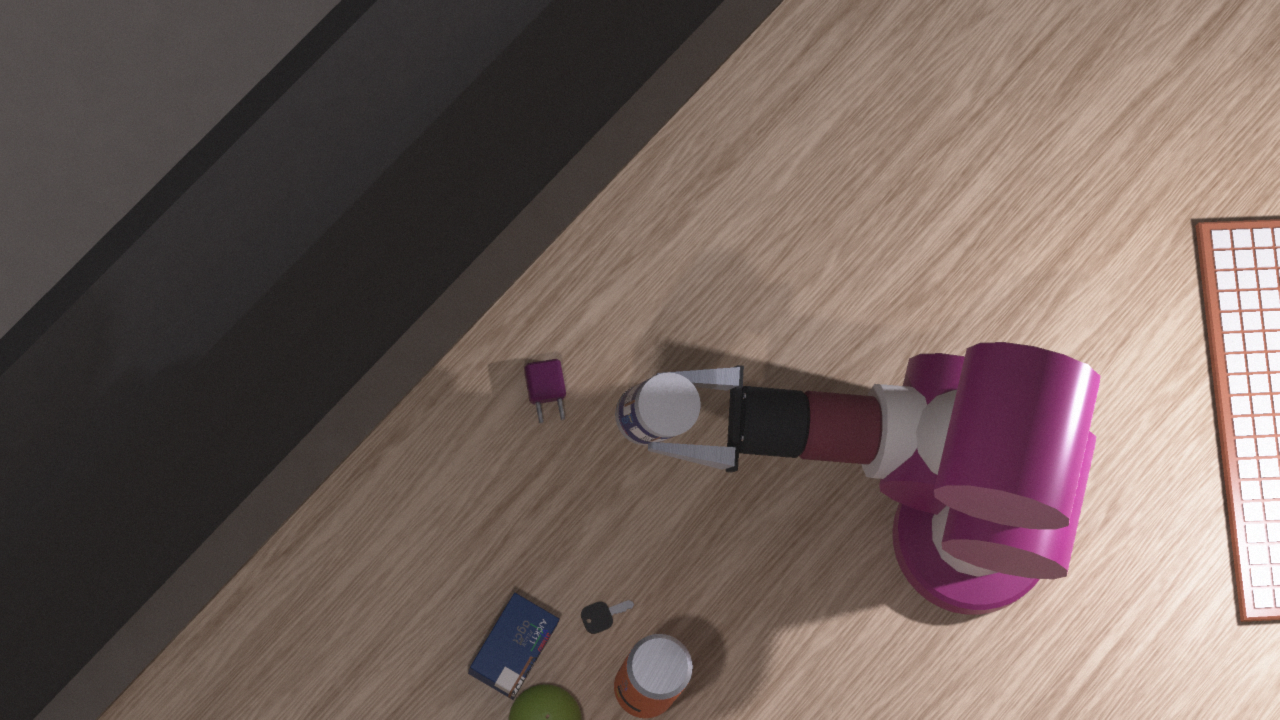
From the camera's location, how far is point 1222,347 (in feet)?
8.396

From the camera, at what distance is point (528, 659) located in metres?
2.413

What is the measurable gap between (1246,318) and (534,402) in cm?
63.5

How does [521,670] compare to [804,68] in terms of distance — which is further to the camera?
[804,68]

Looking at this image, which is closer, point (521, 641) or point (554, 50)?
point (521, 641)

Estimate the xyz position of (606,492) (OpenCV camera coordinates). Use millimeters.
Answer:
(-29, 114, 2492)

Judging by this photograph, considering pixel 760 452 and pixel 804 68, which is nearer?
pixel 760 452

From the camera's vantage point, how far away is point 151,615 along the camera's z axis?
10.659 ft

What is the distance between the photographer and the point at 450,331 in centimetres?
335.9

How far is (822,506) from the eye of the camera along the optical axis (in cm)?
250.6

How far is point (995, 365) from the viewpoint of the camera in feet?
6.987

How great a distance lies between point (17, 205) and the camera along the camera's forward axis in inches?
131.81

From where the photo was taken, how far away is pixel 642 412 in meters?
2.297

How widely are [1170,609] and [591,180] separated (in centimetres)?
112.7

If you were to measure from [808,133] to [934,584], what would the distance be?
1.390 feet

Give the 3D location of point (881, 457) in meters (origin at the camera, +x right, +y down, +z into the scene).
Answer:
(0.198, 0.080, 2.375)

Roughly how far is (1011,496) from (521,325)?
573 mm
